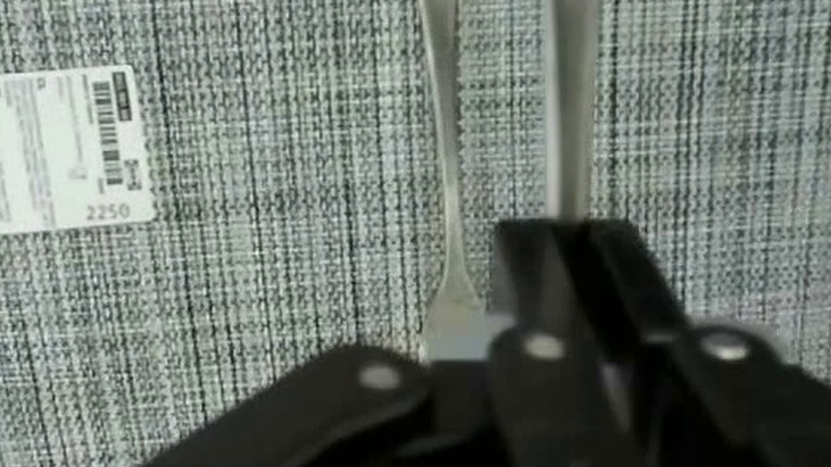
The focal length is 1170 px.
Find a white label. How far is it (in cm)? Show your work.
Pixel: (27, 142)
Opposite edges: (22, 75), (34, 230)
Span in the image = √((34 - 22)² + (230 - 75)²) = 155 px
Actual span ≈ 4.4 cm
Distance = focal length · actual span / span in the image = 1170 · 4.4 / 155 = 33.2 cm
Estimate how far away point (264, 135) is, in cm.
31.8
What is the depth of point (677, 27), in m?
0.32
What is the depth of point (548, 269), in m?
0.15
